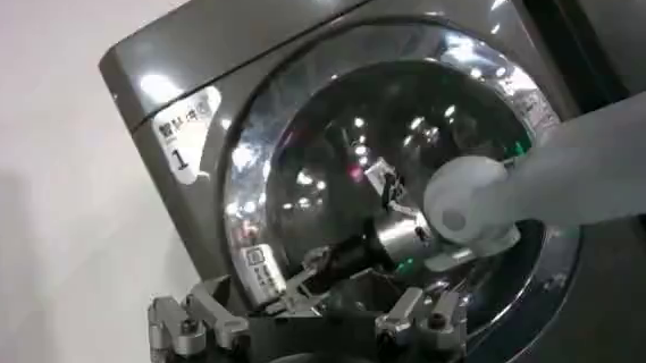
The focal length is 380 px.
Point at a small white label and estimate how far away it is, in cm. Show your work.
Location: (181, 123)
Opposite edges: (153, 122), (205, 137)
Span in pixels = sqrt((205 - 153)^2 + (137 - 122)^2) = 54 px
True span ≈ 9.0 cm
Depth = focal length * true span / span in pixels = 380 * 9.0 / 54 = 63.3 cm
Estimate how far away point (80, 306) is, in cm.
130.2
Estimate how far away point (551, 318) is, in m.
0.646
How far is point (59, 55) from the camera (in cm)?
132.9
